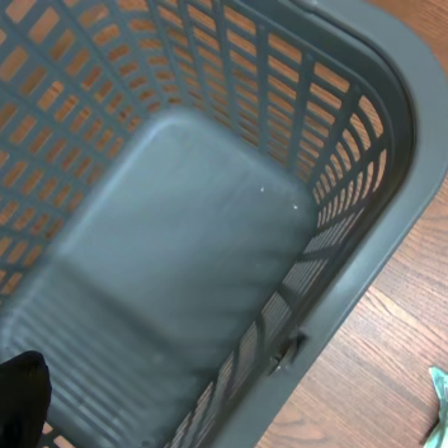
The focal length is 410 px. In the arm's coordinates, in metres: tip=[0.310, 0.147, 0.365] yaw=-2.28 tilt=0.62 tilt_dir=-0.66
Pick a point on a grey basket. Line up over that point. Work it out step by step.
Grey basket: at (9, 95)
Going straight down, the gripper lands at: (269, 313)
Error right in the image ≈ -0.190 m
Error up in the image ≈ 0.163 m
Image right, in the arm's axes = (cos(yaw), sin(yaw)) = (cos(-2.28), sin(-2.28)) = (-0.651, -0.759)
Image up, in the arm's axes = (-sin(yaw), cos(yaw)) = (0.759, -0.651)
Move = error right × image right + error up × image up = -0.190 × (-0.651, -0.759) + 0.163 × (0.759, -0.651) = (0.247, 0.038) m
New position = tip + move = (0.310, 0.147) + (0.247, 0.038) = (0.557, 0.185) m
Length of the move = √(0.247² + 0.038²) = 0.250 m
Lined up before the move (within 0.02 m)? 0.250 ≥ 0.02, so no
